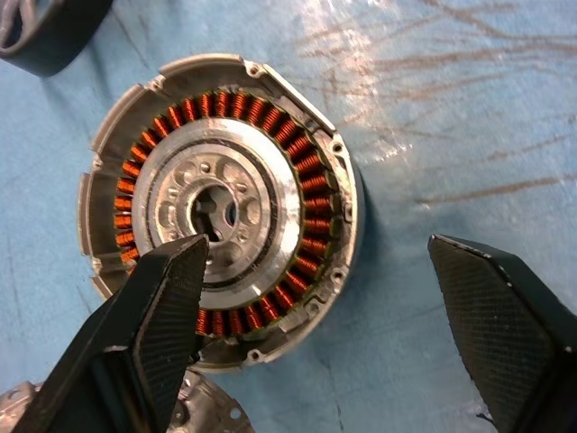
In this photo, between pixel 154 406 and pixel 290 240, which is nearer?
pixel 154 406

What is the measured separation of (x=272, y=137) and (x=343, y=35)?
5.5cm

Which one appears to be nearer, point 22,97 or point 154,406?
point 154,406

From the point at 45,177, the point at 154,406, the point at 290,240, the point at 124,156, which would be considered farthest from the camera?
the point at 45,177

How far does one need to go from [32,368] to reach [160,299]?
0.17 metres

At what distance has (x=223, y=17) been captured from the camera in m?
0.15

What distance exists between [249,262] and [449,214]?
0.221 feet

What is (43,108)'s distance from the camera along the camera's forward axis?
18.2cm

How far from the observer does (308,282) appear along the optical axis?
10.8 cm

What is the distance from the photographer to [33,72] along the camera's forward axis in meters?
0.15

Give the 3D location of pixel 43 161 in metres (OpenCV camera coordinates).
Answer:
(-0.128, -0.031, 0.182)

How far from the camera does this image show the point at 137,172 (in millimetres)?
124

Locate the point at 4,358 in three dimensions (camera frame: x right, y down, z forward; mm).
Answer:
(-154, 75, 189)

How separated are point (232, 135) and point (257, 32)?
59 millimetres

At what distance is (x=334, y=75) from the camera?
5.17 inches

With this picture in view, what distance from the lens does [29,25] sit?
0.448 feet

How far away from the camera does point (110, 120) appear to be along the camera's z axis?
0.12 m

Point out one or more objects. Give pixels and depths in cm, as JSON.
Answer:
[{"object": "motor housing", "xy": [226, 212], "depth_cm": 11.6}, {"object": "lid", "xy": [203, 410], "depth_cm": 10.1}]
